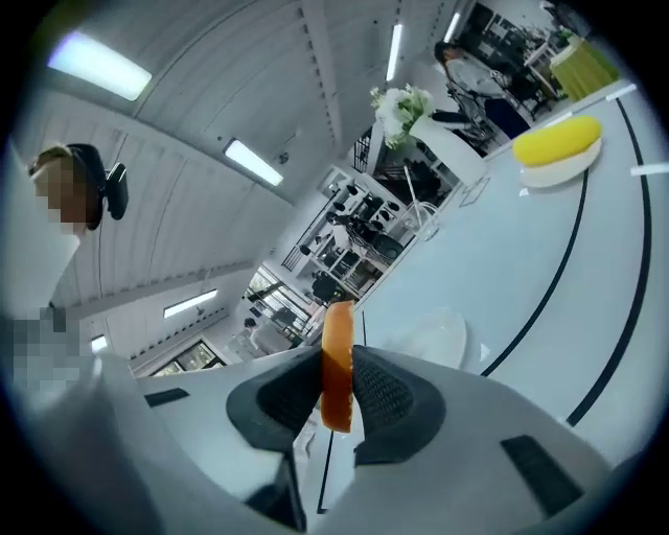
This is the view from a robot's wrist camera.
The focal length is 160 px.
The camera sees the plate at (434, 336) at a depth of 0.17 m.
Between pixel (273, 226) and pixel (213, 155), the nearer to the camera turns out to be pixel (213, 155).
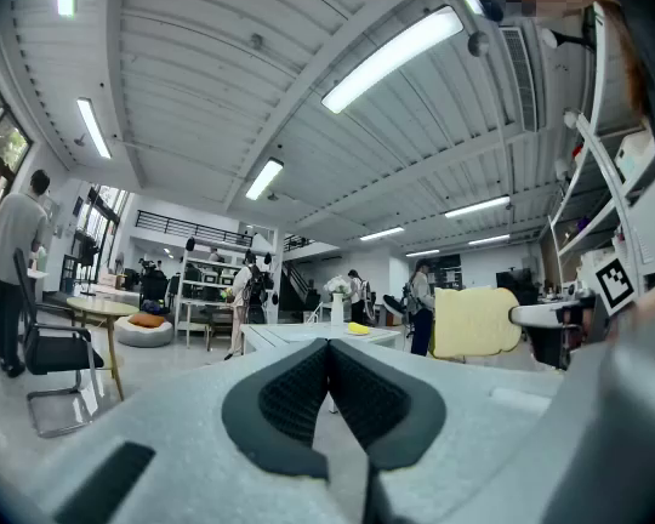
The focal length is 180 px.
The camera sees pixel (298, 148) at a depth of 2.25 m.
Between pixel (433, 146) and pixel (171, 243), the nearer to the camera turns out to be pixel (433, 146).
